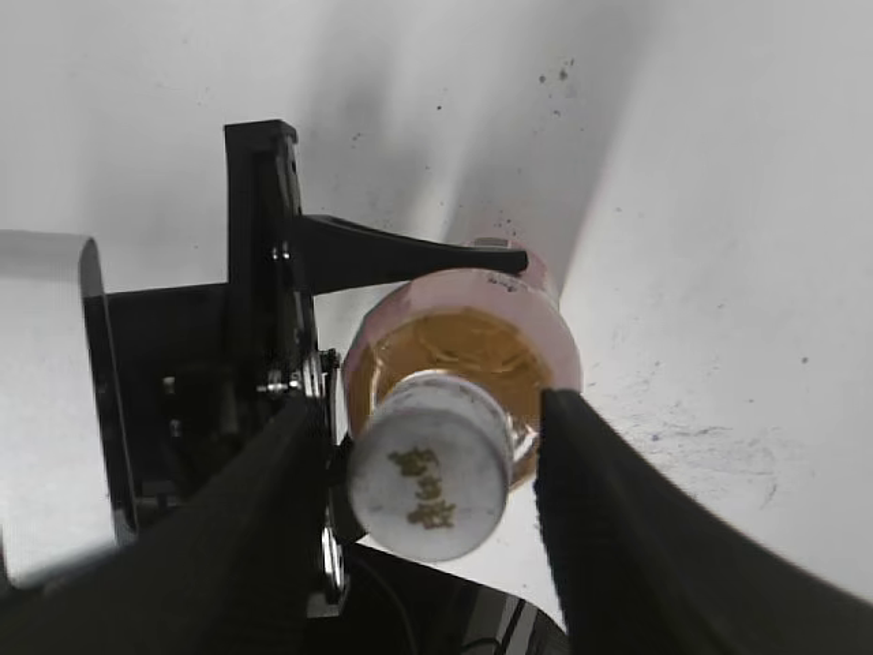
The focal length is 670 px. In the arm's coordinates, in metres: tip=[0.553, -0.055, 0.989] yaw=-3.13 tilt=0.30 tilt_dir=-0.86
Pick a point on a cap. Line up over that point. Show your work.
Cap: at (430, 472)
Going straight down, the gripper lands at: (433, 442)
Offset right in the picture ~ 0.000 m
Offset up in the picture ~ -0.003 m
Picture right, in the arm's axes = (cos(yaw), sin(yaw)) = (cos(-3.13), sin(-3.13)) = (-1.000, -0.012)
Picture up, in the arm's axes = (-sin(yaw), cos(yaw)) = (0.012, -1.000)
Move = offset right * picture right + offset up * picture up = 0.000 * (-1.000, -0.012) + (-0.003) * (0.012, -1.000) = (0.000, 0.003) m
Target = tip + move = (0.553, -0.055) + (0.000, 0.003) = (0.553, -0.052) m
Length of the move = sqrt(0.000**2 + 0.003**2) = 0.003 m
Lined up already (within 0.02 m)? 0.003 < 0.02, so yes
